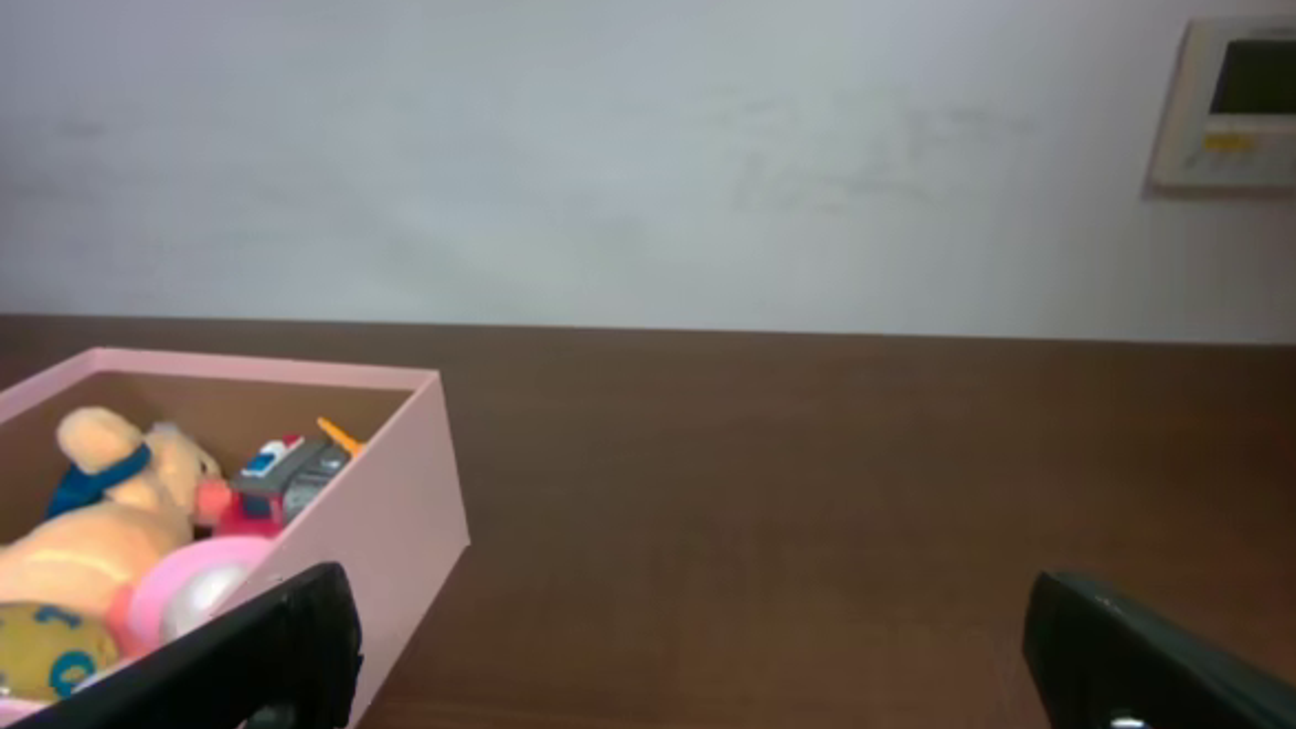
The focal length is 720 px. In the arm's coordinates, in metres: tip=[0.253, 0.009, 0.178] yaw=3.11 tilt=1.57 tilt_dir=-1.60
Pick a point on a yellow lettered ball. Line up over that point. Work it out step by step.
Yellow lettered ball: pixel (56, 643)
Going straight down, the gripper lands: below the image
Offset right in the image ~ -0.224 m
Offset up in the image ~ 0.106 m
Image right, in the arm's axes = (cos(yaw), sin(yaw)) = (cos(3.11), sin(3.11)) = (-1.000, 0.032)
Image up, in the arm's axes = (-sin(yaw), cos(yaw)) = (-0.032, -1.000)
Move = offset right * image right + offset up * image up = -0.224 * (-1.000, 0.032) + 0.106 * (-0.032, -1.000) = (0.221, -0.113) m
Goal = tip + move = (0.253, 0.009) + (0.221, -0.113) = (0.474, -0.104) m
Distance to move = sqrt(0.221**2 + (-0.113)**2) = 0.248 m
Lined up to begin with (within 0.02 m)? 0.248 >= 0.02, so no
